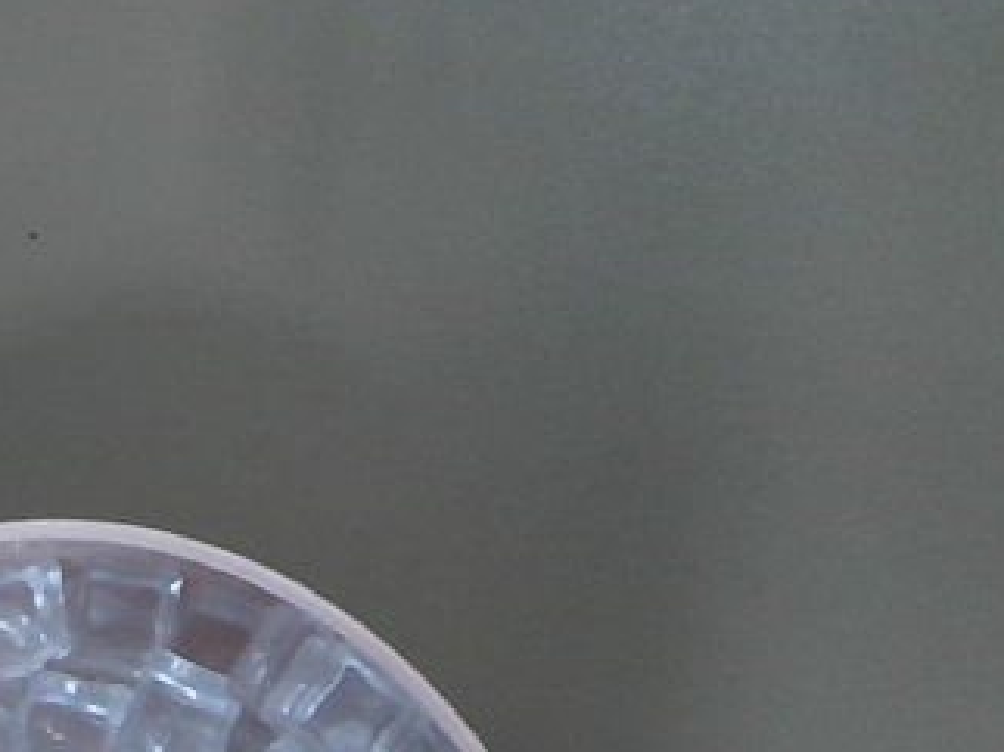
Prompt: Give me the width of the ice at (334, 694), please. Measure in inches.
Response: roughly 0.7 inches

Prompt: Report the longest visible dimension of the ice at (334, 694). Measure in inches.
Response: roughly 1.1 inches

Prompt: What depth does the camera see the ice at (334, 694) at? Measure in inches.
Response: roughly 10.7 inches

